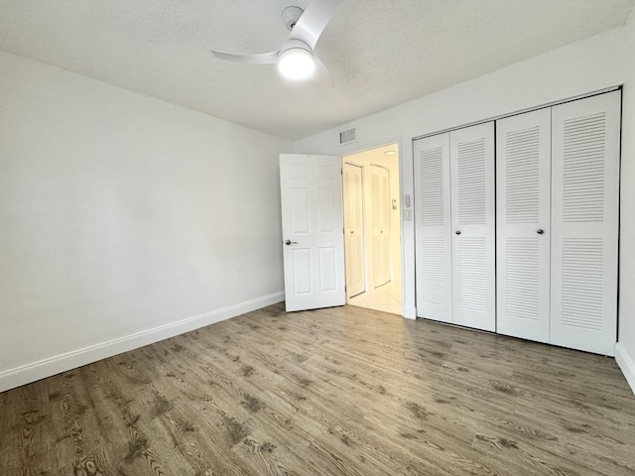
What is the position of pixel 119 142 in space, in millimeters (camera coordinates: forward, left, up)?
(2391, 1884, 911)

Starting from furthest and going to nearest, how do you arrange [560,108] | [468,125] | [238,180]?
[238,180]
[468,125]
[560,108]

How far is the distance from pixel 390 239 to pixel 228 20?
4.13m

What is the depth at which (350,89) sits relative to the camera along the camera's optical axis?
2535mm

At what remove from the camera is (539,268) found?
221cm

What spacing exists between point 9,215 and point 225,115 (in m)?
2.14

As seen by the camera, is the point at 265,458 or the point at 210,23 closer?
the point at 265,458

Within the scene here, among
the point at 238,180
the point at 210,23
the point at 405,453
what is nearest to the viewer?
the point at 405,453

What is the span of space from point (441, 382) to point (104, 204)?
3.15m

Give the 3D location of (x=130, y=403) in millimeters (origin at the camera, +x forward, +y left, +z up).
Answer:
(1676, 1248, -1102)

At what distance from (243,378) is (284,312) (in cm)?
149

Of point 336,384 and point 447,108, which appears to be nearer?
point 336,384

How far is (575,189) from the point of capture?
2.03m

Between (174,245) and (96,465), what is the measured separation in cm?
192

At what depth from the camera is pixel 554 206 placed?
2.11 meters

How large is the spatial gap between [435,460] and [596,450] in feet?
2.55

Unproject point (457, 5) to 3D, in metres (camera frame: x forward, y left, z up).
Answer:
(1.58, -0.88, 1.46)

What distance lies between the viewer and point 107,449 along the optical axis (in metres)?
1.32

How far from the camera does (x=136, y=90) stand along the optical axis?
2465mm

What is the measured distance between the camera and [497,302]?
2441 millimetres

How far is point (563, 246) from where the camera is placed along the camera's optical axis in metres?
2.10

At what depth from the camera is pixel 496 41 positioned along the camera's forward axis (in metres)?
1.90
